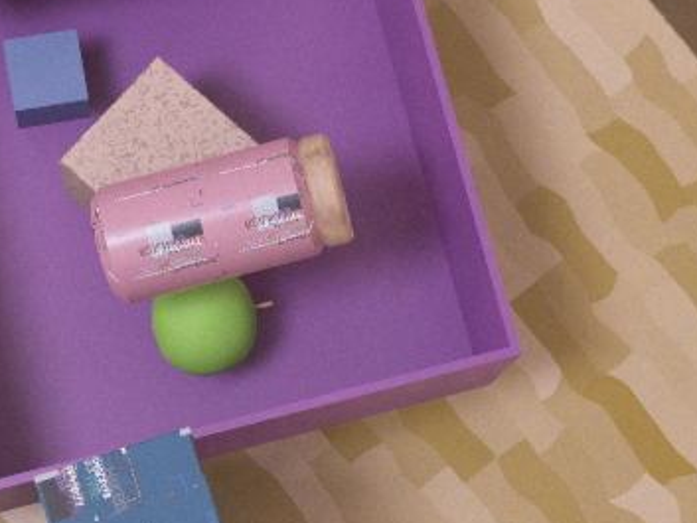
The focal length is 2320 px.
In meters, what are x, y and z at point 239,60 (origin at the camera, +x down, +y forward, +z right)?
(-0.117, 1.349, -0.063)

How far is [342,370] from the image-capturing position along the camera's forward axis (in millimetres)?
1320

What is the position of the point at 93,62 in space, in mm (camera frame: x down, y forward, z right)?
(-115, 1342, -147)

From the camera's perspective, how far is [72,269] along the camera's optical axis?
1318mm

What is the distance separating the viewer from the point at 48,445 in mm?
1298

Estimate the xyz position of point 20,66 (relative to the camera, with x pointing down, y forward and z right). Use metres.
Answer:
(-0.109, 1.295, -0.182)

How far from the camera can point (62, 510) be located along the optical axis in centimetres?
109.0

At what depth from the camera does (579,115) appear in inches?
53.65

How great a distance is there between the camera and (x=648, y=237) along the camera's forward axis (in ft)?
4.44

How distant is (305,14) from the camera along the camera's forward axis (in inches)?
53.44

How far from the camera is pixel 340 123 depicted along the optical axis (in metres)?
1.35

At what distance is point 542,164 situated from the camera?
1.35 metres
